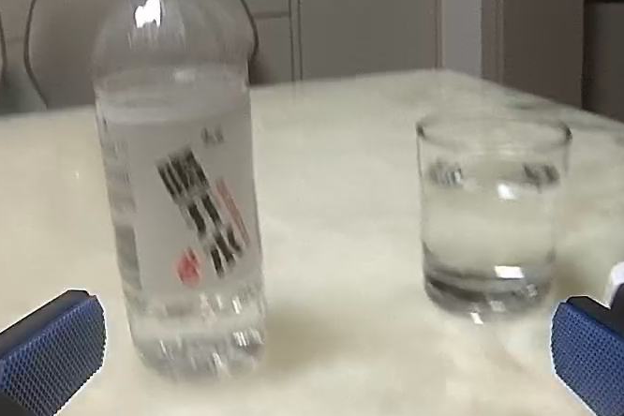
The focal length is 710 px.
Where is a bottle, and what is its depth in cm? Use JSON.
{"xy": [172, 50], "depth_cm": 24.0}
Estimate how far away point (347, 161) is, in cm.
56.3
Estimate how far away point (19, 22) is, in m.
1.396
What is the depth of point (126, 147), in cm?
24.0
